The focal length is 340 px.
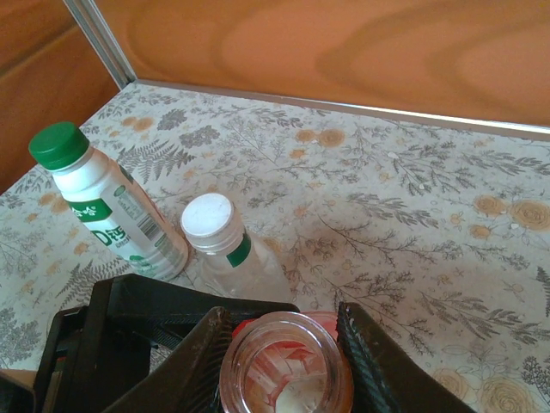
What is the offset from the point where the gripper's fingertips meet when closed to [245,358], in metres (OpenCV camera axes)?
(-0.010, 0.004, -0.015)

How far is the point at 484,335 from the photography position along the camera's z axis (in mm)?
292

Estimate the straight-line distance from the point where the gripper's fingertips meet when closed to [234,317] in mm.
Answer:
45

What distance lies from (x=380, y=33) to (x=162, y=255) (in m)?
0.406

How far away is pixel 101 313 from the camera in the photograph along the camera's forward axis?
0.452 ft

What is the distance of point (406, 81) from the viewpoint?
0.489 metres

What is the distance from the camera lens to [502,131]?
1.426ft

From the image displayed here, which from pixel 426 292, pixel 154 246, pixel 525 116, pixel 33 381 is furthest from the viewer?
pixel 525 116

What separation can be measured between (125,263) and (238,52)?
0.408 meters

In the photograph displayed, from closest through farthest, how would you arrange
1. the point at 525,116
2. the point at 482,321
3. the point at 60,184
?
1. the point at 60,184
2. the point at 482,321
3. the point at 525,116

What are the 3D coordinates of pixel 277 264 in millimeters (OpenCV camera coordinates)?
(1, 48, 296)

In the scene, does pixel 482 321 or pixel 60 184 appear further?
pixel 482 321

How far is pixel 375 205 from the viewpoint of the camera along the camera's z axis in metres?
0.403

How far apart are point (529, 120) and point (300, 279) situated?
1.250 ft

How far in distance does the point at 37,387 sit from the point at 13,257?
46.0cm

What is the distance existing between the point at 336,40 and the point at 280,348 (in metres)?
0.508

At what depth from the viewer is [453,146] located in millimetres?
433

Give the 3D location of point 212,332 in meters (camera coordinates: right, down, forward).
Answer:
(-0.014, 0.028, 0.075)

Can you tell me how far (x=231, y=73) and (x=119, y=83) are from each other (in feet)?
1.067

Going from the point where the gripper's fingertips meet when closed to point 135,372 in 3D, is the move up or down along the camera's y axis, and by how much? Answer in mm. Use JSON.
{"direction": "down", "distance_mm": 40}

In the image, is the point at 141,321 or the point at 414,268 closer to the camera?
the point at 141,321

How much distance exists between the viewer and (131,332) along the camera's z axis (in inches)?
5.75

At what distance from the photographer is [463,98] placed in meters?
0.467

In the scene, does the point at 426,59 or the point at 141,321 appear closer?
the point at 141,321

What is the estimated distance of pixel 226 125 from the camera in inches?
22.35

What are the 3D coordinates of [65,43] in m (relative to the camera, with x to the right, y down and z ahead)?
(-0.432, -0.340, 0.679)

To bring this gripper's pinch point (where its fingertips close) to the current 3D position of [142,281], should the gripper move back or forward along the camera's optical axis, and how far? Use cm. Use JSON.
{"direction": "forward", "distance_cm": 5.6}
